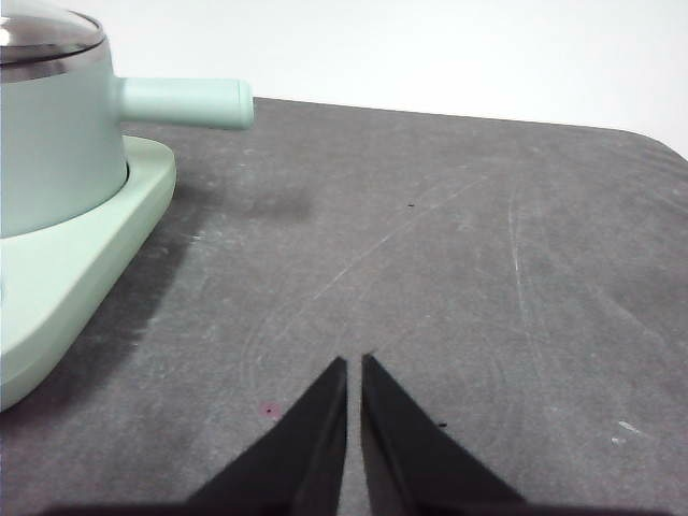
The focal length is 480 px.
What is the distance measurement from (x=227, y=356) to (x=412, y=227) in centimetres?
20.7

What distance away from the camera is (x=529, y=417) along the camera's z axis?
10.34 inches

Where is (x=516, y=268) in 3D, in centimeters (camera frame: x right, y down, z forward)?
(12.9, 1.0, 38.3)

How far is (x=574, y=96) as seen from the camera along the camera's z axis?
688mm

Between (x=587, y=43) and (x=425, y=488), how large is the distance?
2.388 ft

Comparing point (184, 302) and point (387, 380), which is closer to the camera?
point (387, 380)

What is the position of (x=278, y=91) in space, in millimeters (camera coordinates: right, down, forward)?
(-104, -232, 685)

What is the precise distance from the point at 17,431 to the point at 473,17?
0.65 meters

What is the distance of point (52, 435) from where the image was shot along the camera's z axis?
0.23 metres

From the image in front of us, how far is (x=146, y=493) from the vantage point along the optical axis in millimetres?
209

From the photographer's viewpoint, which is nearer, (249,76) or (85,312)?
(85,312)

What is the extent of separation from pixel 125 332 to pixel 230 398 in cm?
8.2

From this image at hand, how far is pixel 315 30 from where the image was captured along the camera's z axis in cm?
64.3

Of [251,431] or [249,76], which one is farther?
[249,76]

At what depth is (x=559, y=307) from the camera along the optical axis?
345 millimetres

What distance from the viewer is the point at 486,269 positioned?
14.87 inches

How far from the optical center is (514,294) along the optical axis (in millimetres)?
354
